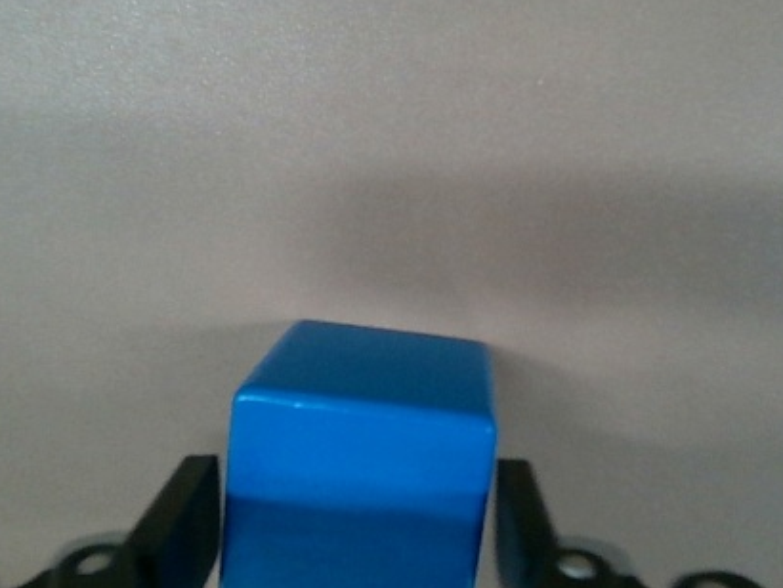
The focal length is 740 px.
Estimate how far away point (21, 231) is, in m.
0.180
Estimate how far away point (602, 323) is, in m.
0.175
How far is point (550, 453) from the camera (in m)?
0.180
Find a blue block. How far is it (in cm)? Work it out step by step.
Position in the image: (361, 434)
Endpoints: (227, 467), (485, 503)
Size in the image = √((485 - 227)² + (503 - 467)²) = 260 px
Physical size ≈ 4.7 cm
Distance from the camera = focal length × physical size / size in the image = 740 × 4.7 / 260 = 13.4 cm
